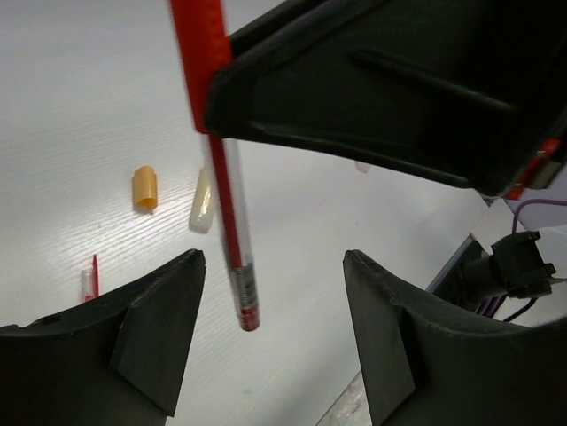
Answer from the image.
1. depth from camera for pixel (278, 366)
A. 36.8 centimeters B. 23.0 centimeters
A
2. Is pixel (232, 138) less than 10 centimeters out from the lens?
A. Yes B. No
A
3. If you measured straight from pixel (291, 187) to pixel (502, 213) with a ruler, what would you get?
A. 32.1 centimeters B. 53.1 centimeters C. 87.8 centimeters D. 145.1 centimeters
B
